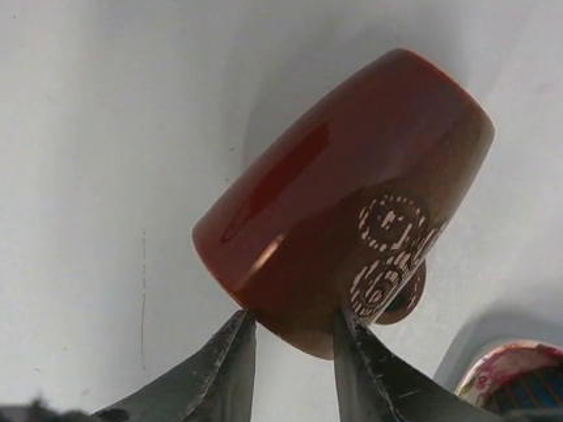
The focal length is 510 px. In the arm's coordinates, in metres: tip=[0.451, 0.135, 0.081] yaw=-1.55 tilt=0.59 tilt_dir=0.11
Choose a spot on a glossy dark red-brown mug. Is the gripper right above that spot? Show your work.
Glossy dark red-brown mug: at (331, 223)
Spot straight below the gripper: (293, 320)
Offset right in the image ≈ 0.011 m
Offset up in the image ≈ 0.030 m
Image right, in the arm's axes = (cos(yaw), sin(yaw)) = (cos(-1.55), sin(-1.55)) = (0.021, -1.000)
Image up, in the arm's axes = (-sin(yaw), cos(yaw)) = (1.000, 0.021)
Move = offset right * image right + offset up * image up = 0.011 * (0.021, -1.000) + 0.030 * (1.000, 0.021) = (0.030, -0.010) m
Target = tip + move = (0.451, 0.135) + (0.030, -0.010) = (0.481, 0.125) m
Length of the move = sqrt(0.030^2 + (-0.010)^2) = 0.032 m
Lined up (within 0.02 m)? 0.032 >= 0.02, so no
